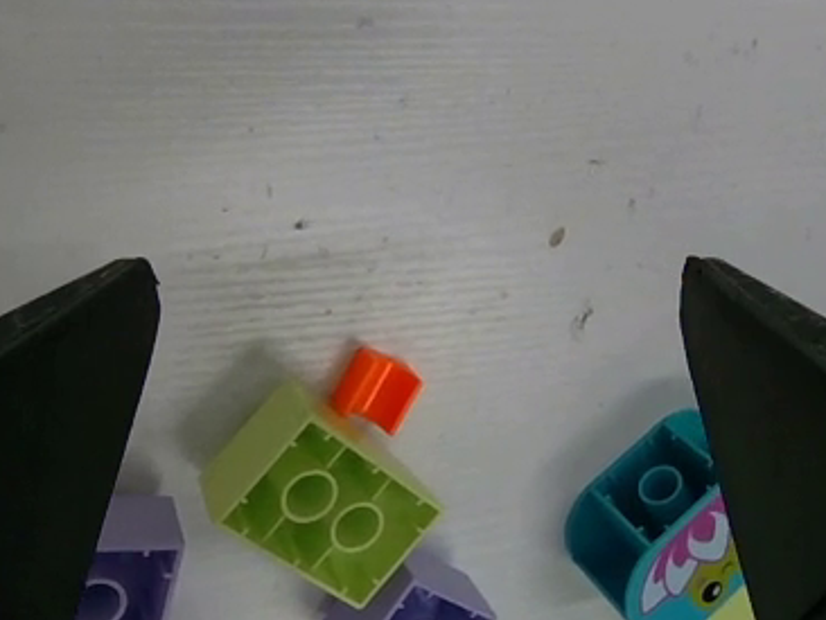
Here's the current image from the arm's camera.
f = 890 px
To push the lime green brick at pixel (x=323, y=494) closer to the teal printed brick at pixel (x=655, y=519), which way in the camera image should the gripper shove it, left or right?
right

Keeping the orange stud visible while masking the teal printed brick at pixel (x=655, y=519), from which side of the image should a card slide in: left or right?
right

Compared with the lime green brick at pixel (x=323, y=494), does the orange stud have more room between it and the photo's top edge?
no

